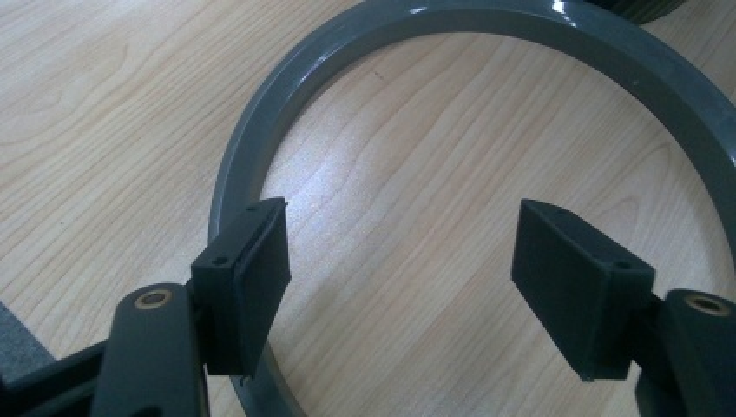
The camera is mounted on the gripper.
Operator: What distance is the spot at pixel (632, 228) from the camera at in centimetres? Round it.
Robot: 18
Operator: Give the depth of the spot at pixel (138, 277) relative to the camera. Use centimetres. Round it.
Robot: 16
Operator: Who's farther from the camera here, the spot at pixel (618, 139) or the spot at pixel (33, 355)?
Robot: spot at pixel (618, 139)
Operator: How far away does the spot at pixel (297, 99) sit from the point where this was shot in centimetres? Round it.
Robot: 17
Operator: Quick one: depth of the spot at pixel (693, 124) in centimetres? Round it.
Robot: 19
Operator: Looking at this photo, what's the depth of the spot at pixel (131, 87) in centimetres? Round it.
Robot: 18
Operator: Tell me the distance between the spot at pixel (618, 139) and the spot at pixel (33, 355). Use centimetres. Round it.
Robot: 28
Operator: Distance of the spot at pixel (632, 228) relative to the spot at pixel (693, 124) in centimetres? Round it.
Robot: 6
